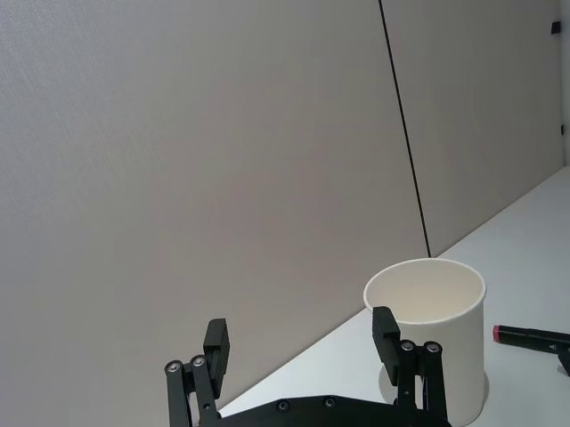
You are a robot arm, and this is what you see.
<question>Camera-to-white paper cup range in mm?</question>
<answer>230</answer>
